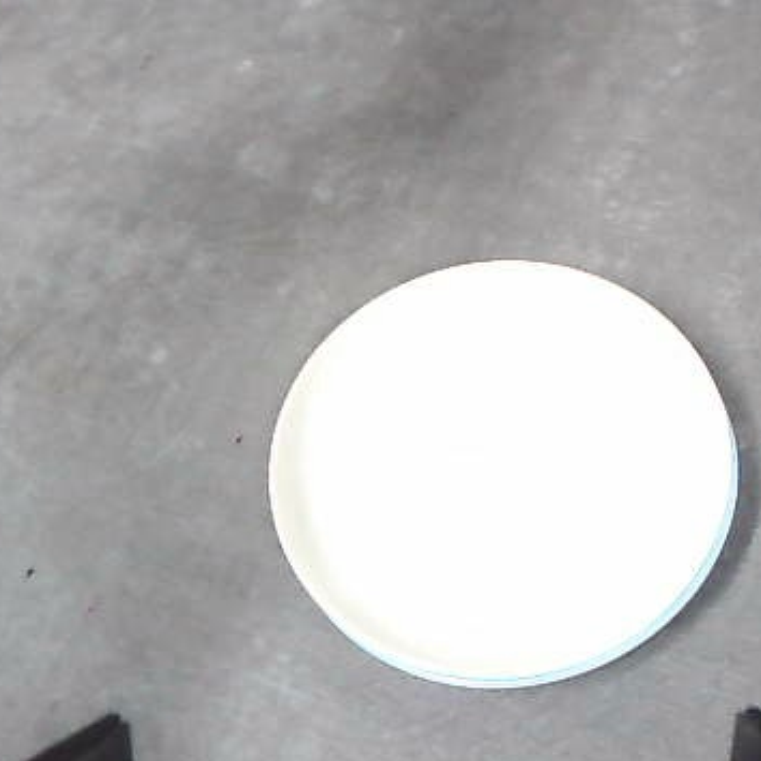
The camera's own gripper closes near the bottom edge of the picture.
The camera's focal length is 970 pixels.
(1) distance from fingertips to the white plate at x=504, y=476 in centimetres? Answer in a sentence.
Solution: It's 33.2 centimeters.
